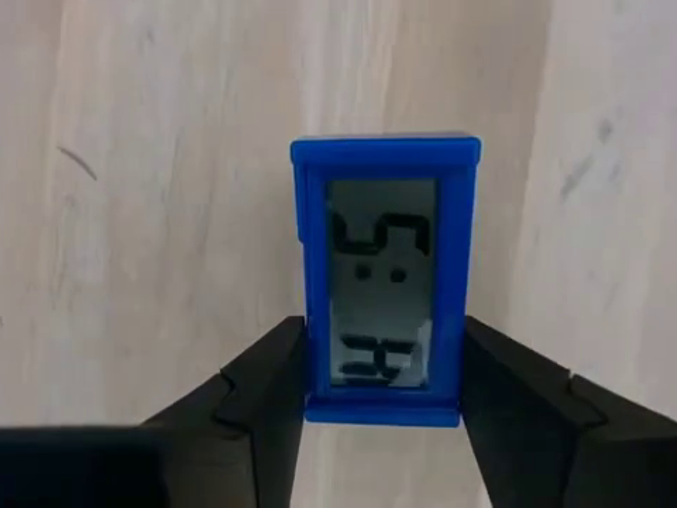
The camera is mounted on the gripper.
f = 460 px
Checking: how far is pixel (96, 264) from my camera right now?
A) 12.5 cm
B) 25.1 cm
A
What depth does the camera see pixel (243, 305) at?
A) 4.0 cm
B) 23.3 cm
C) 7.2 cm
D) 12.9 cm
D
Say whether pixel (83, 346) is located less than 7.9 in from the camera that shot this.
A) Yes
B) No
A
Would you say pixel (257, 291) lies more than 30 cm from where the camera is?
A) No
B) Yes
A
